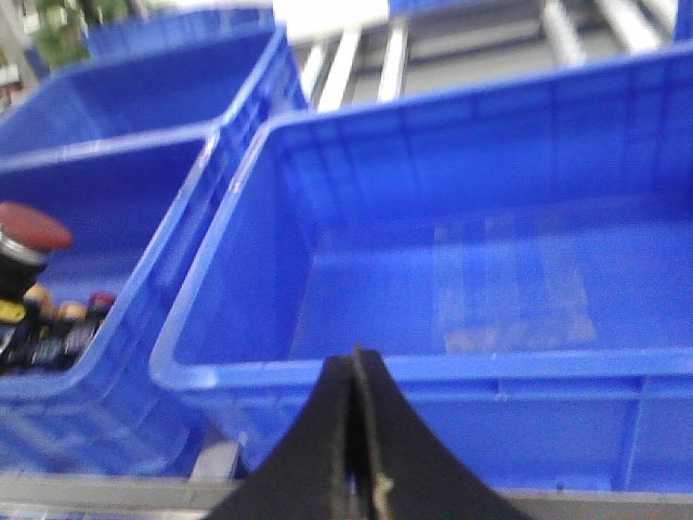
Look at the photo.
1. how far away is the surface at (231,354) from the camera in this shot
(Unit: millimetres) Digits only.
418
2. How far away from the viewer does the surface at (463,119) sit? (Unit: millimetres) Digits only.
515
3. Camera-to-surface at (165,244) range? (Unit: millimetres) Digits only.
437
4. Taking the surface at (40,233) as the closer one, how much farther is the surface at (420,173)? (Unit: millimetres) Digits only.
299
5. Distance of the surface at (90,412) from camera < 500 mm? True or false?
True.
6. How much distance separates the camera from the surface at (170,450)? (Unit: millimetres) Digits only.
432
